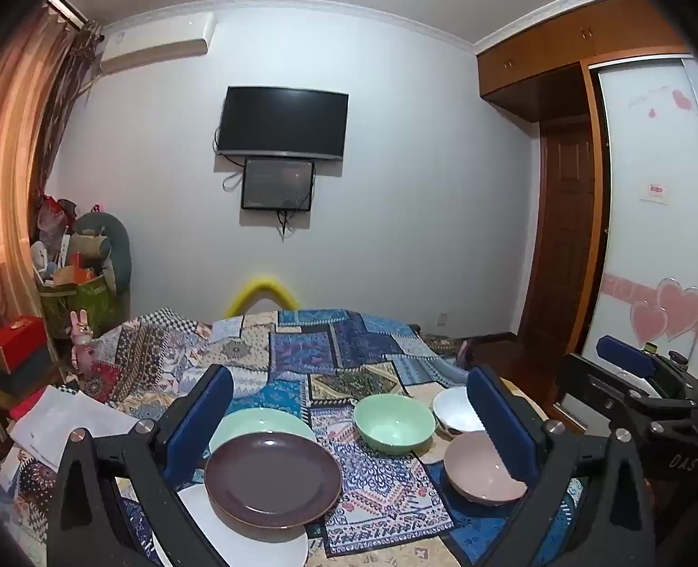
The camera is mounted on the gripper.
Quick sanity check: pixel (x=222, y=405) more than 24 centimetres out from the camera? (yes/no)
=> no
I want to know how far pixel (x=535, y=323) is from the camera. A rough figure will do. Say it as you would aloud.
=> one hundred ninety-nine centimetres
How far are pixel (x=312, y=84) and pixel (x=222, y=405) from each other? A rough figure will do. Say it as you would aloud.
=> one hundred eighty-three centimetres
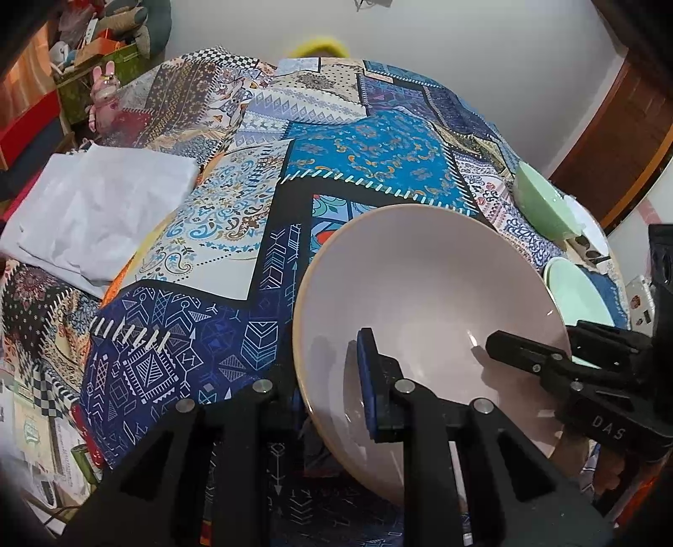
Quick sanity check: pixel (x=311, y=227) more than 10 centimetres out from the camera? (yes/no)
=> yes
I want to know how far pixel (x=412, y=112) is from the camera. A rough figure will do. Say it as you would aloud.
=> forty-four centimetres
How far are pixel (x=345, y=303) and pixel (x=510, y=228) from each other? A rough figure will do. Say it as you would aloud.
=> twenty-five centimetres
